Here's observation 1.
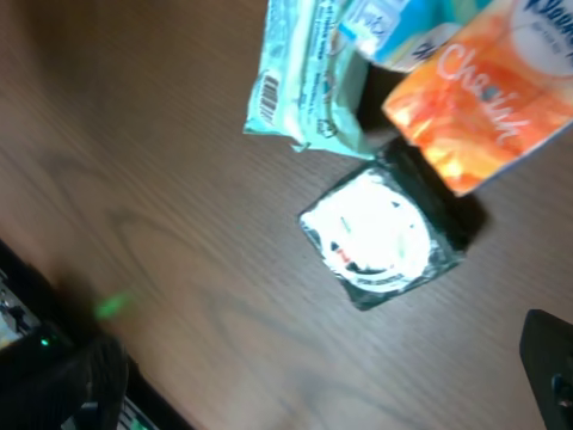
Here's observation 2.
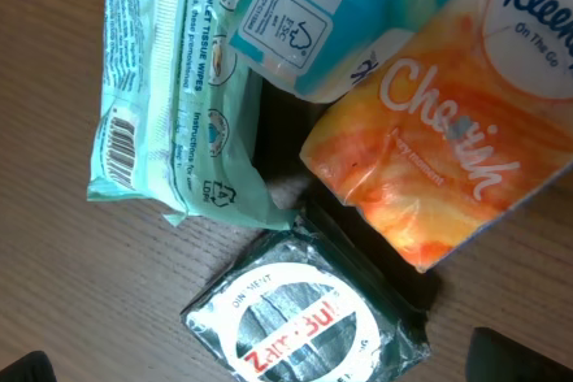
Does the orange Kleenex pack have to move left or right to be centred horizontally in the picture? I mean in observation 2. left
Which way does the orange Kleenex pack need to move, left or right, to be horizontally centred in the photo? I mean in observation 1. left
